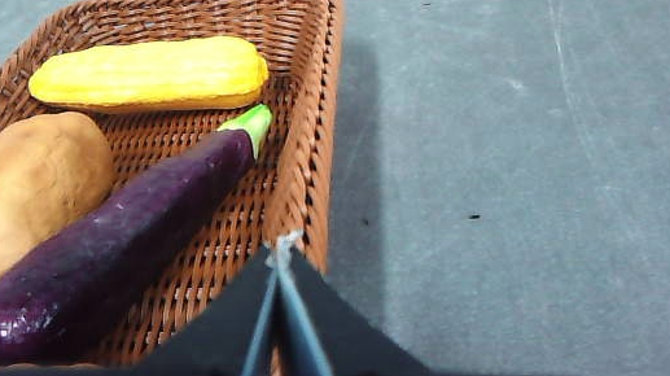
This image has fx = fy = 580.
If a sideways scanning beam hits the purple eggplant after the yellow corn cob, is it travelling toward the right or left?
Answer: Left
If every pixel's y is replaced by the image height minus y, which side of the yellow corn cob does the tan potato land on, left or right?
Answer: Left
Where would you grab the purple eggplant, its right or left side, to pull it out toward the nearest side edge of the image?
Answer: Left
If we cropped this photo down to only its right half, would the tan potato still be in it?
Answer: No
Would a stick that only spans the distance from the camera to the purple eggplant be long enough to touch the yellow corn cob from the camera?
Answer: No
When rendering a z-buffer whose values increase with distance from the camera, which has the smaller value, the yellow corn cob or the purple eggplant?
Answer: The purple eggplant
